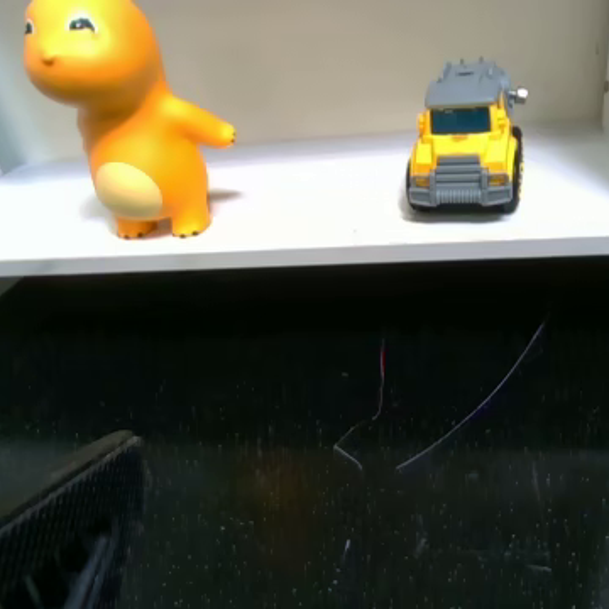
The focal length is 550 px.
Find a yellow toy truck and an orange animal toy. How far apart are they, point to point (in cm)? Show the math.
Yellow toy truck: pixel (466, 168), depth ≈ 28.5 cm
Orange animal toy: pixel (93, 65), depth ≈ 27.3 cm
Difference across the image ≈ 19.5 cm
Depth difference = 28.5 - 27.3 = 1.2 cm
Distance = √(difference across the image² + depth difference²) = √(19.5² + 1.2²) = 19.5 cm
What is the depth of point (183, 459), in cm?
31.5
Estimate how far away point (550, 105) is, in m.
0.43
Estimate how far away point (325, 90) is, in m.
0.45
